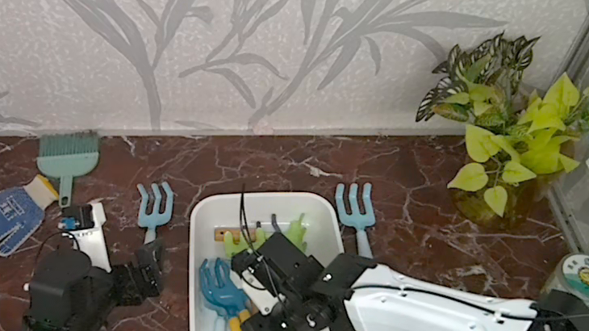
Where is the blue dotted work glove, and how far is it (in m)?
(13, 214), 1.099 m
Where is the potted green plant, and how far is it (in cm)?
(515, 137), 91.1 cm
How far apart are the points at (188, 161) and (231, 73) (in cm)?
19.3
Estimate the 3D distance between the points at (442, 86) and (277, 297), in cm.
51.4
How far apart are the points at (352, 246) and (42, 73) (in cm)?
67.8
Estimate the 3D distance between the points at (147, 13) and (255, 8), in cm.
19.3
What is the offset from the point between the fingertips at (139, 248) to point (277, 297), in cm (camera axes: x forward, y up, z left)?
-13.0, -4.6, -18.6
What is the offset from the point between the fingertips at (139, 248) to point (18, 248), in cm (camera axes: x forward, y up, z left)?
20.5, -2.2, 24.7
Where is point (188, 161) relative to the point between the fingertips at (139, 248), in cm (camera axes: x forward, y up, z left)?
34.1, 13.9, -4.6
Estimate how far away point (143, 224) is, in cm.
108.2
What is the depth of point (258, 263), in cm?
71.6
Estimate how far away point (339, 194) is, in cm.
112.1
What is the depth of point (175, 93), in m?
1.200
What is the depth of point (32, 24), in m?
1.074
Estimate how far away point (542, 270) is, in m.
1.027
